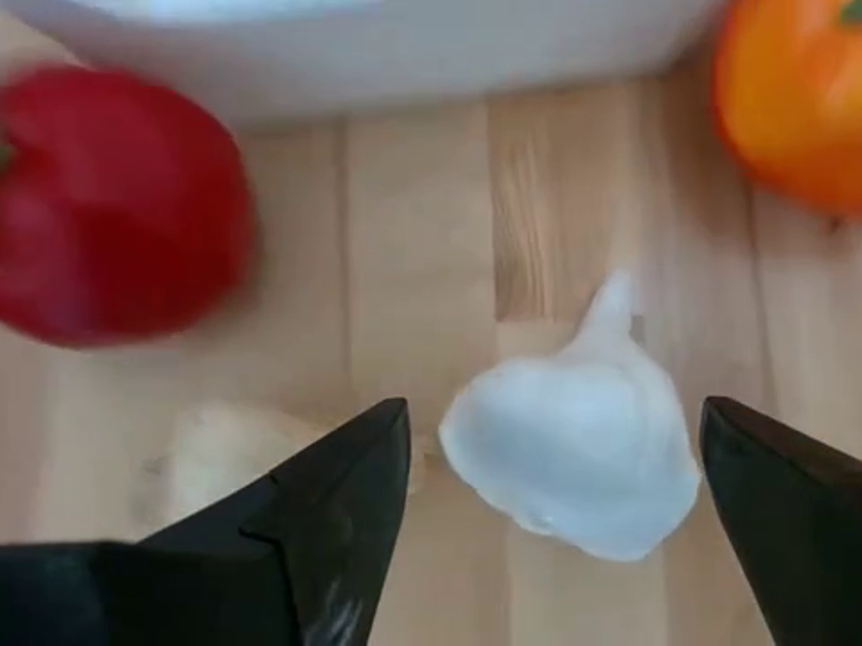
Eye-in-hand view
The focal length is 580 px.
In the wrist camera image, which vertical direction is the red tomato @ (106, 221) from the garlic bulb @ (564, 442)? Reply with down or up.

up

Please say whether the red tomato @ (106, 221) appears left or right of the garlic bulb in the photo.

left

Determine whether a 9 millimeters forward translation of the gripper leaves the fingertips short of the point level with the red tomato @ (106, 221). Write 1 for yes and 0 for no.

1

